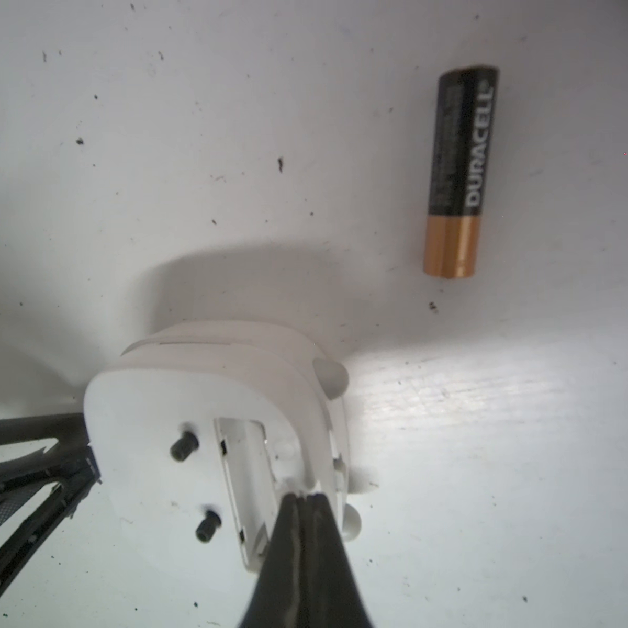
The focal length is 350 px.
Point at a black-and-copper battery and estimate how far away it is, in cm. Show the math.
Pixel: (467, 88)
Endpoints: (432, 168), (485, 174)
Span in the image = √((485 - 432)² + (174 - 168)²) = 53 px
Physical span ≈ 1.3 cm
Distance from the camera = focal length · physical span / span in the image = 350 · 1.3 / 53 = 8.6 cm
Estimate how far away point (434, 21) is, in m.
0.095
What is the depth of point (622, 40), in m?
0.085
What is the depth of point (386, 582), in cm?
15.7
